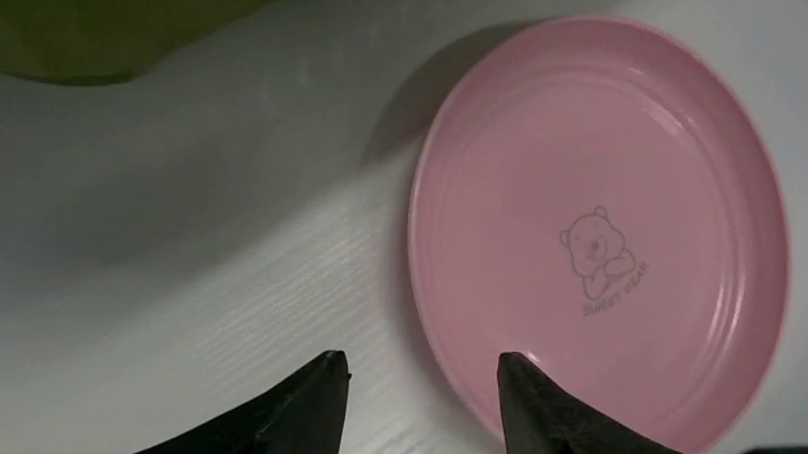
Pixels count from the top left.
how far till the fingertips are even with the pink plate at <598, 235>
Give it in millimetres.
91
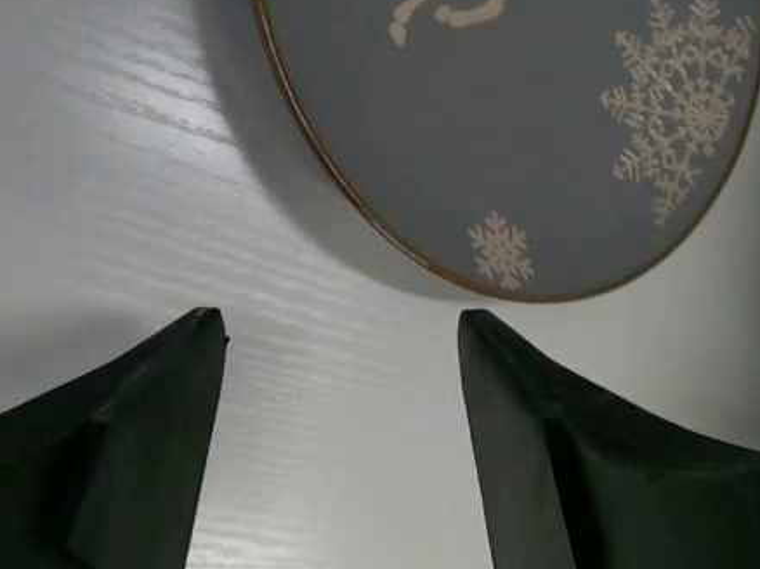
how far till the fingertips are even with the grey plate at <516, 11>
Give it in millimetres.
113
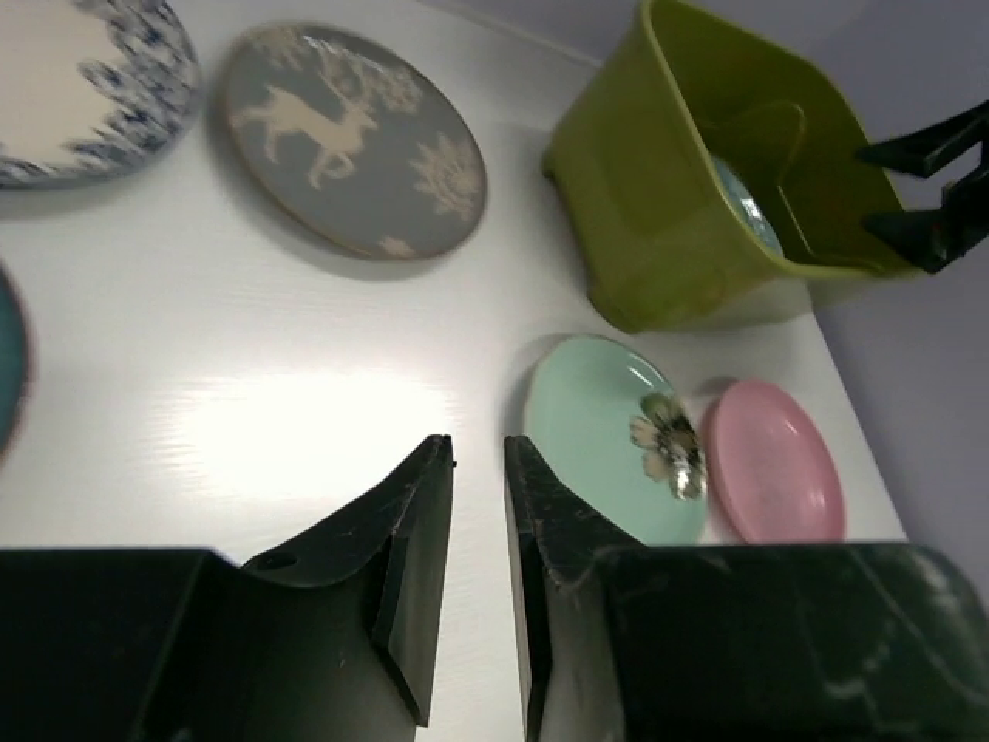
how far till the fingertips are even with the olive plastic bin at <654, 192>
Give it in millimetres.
334
